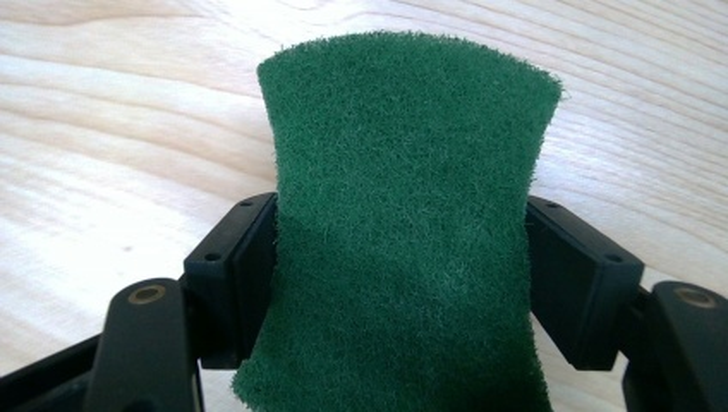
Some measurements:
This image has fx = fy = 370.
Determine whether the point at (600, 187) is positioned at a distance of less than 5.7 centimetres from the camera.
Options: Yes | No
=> No
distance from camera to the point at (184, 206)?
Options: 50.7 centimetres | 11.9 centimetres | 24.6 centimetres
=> 11.9 centimetres
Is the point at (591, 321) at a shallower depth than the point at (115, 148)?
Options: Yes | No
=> Yes
